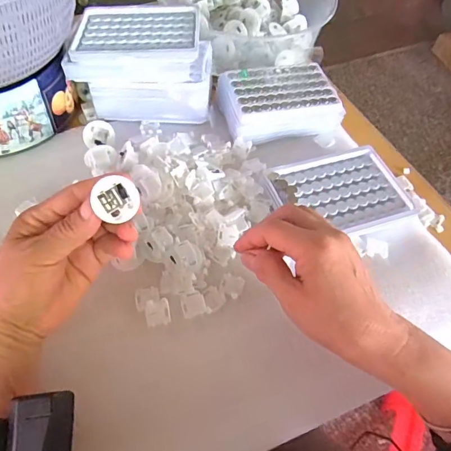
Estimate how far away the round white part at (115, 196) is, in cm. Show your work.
Edges: (89, 200), (140, 200)
Real span ≈ 3.6 cm
Span in the image = 140 - 89 = 51 px
Focal length ≈ 400 px
Depth = focal length × real span / span in the image = 400 × 3.6 / 51 = 28.2 cm
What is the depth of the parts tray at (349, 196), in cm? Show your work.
Edges: (275, 206), (395, 178)
Real span ≈ 12.6 cm
Span in the image = √((395 - 275)² + (206 - 178)²) = 123 px
Depth = focal length × real span / span in the image = 400 × 12.6 / 123 = 41.0 cm
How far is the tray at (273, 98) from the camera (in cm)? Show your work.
Edges: (219, 109), (339, 97)
Real span ≈ 14.3 cm
Span in the image = √((339 - 219)² + (109 - 97)²) = 121 px
Depth = focal length × real span / span in the image = 400 × 14.3 / 121 = 47.3 cm
